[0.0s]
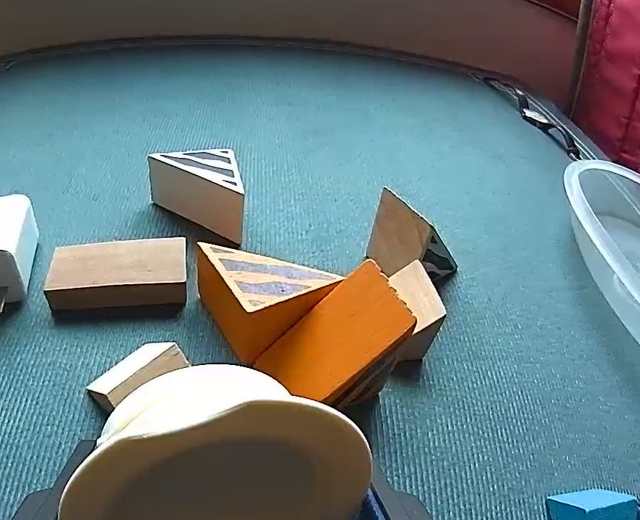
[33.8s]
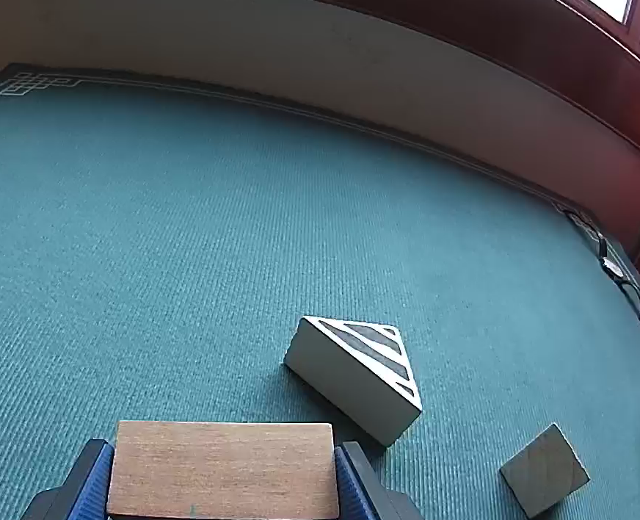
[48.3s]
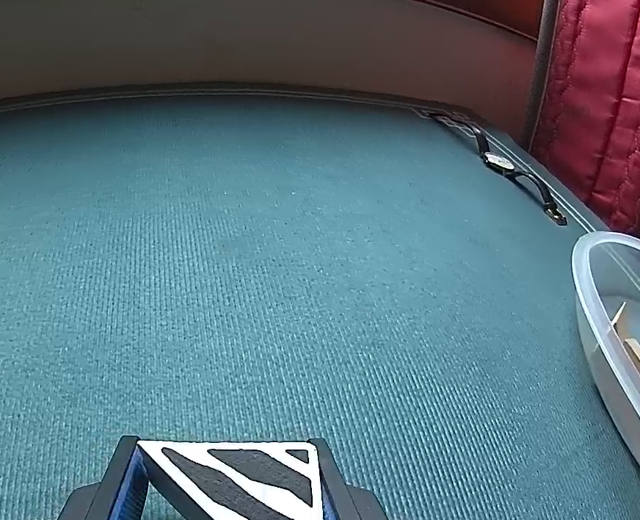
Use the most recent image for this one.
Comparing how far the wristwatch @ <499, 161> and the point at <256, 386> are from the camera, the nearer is the point at <256, 386>.
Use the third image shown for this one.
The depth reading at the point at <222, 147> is 0.312m.
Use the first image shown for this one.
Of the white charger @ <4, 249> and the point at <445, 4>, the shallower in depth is the white charger @ <4, 249>.
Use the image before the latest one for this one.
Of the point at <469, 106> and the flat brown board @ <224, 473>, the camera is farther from the point at <469, 106>.
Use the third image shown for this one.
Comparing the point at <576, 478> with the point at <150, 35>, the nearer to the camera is the point at <576, 478>.
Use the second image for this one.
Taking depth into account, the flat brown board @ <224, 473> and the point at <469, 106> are 0.506m apart.
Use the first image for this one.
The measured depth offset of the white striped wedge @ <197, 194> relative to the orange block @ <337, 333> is 0.060m.
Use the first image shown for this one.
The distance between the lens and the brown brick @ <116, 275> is 0.169m.
